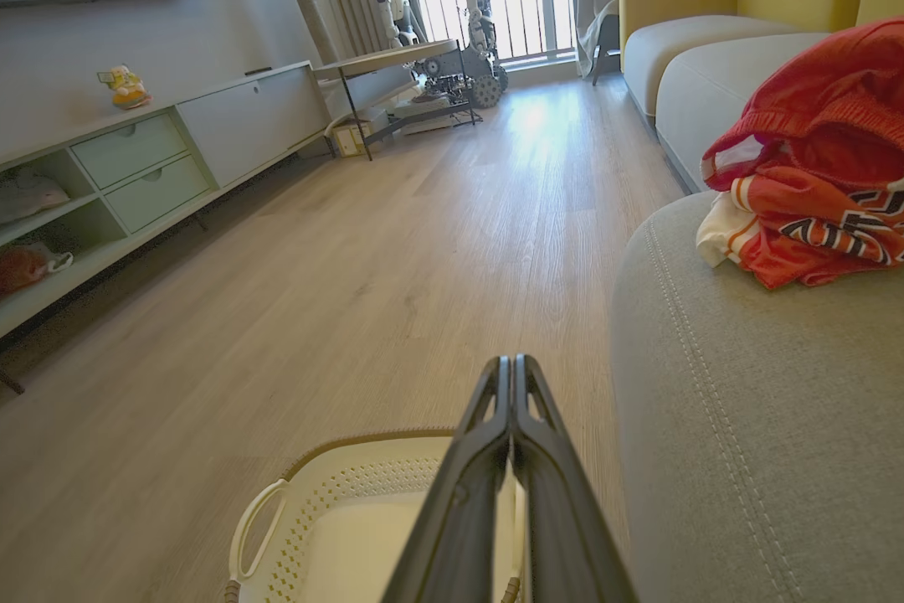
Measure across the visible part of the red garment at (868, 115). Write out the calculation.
Physical size ≈ 14.6 cm
Endpoints: (850, 29), (901, 261)
Size in pixels = √((901 - 850)² + (261 - 29)²) = 238 px
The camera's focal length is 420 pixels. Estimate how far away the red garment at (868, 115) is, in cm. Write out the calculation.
Depth = focal length × physical size / size in pixels = 420 × 14.6 / 238 = 25.8 cm
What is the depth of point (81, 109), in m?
1.459
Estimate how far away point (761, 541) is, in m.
0.190
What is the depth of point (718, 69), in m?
1.005
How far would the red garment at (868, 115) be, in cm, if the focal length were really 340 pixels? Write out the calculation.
Depth = focal length × physical size / size in pixels = 340 × 14.6 / 238 = 20.9 cm
